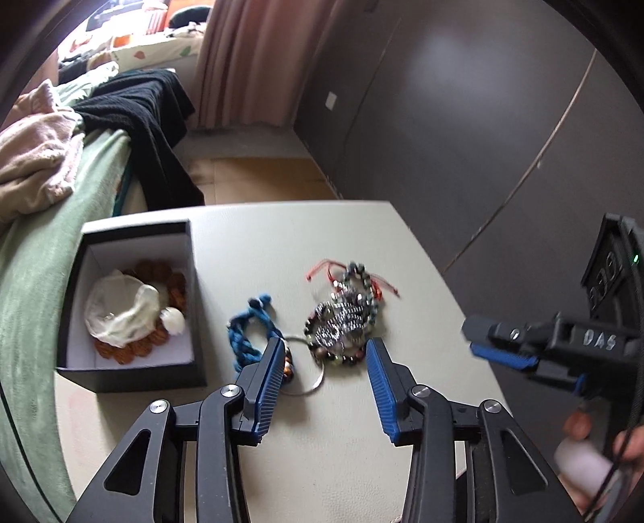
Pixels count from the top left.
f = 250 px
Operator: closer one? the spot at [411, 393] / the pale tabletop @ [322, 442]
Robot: spot at [411, 393]
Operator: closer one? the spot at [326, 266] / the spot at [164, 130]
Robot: spot at [326, 266]
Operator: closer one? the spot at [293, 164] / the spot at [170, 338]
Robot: spot at [170, 338]
